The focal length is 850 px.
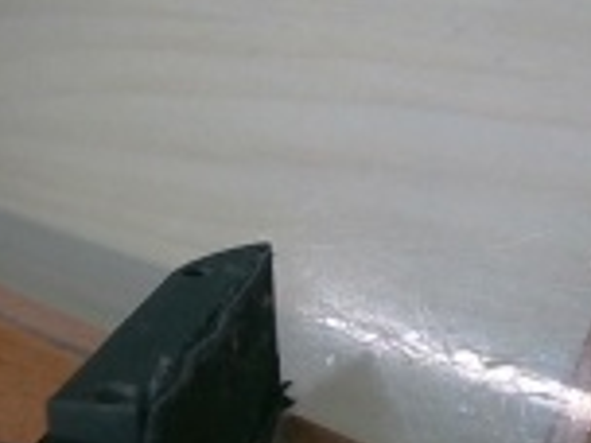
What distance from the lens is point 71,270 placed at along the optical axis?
0.645ft

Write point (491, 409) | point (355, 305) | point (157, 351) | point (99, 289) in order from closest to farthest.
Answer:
point (157, 351) → point (491, 409) → point (355, 305) → point (99, 289)

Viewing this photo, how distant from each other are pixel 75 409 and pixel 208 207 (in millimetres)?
117

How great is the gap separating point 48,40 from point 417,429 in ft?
0.47

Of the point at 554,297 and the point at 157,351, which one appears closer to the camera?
the point at 157,351

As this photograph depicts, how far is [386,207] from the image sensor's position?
0.16 m

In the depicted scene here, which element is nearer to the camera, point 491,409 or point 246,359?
point 246,359

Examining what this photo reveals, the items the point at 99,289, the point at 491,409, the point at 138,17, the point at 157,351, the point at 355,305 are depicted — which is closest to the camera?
the point at 157,351

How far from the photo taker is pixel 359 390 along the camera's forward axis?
0.496 ft

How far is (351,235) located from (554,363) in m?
0.05

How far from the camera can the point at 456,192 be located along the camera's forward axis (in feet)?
0.51

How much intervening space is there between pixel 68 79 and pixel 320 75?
2.79 inches

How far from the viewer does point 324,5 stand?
0.19 meters

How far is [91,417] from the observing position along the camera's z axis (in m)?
0.07

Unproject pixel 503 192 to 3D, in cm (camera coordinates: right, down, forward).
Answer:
(3.8, -0.5, 15.1)

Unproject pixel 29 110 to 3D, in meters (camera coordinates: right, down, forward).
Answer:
(-0.063, -0.027, 0.223)

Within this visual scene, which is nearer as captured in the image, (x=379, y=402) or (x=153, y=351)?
(x=153, y=351)

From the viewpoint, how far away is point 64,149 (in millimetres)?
212

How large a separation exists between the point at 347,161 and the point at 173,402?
0.11 metres

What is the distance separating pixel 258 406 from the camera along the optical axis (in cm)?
9.1

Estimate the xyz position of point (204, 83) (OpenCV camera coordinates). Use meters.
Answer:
(-0.019, -0.031, 0.198)

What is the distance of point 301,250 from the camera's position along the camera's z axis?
0.17m

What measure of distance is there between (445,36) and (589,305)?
0.07 metres
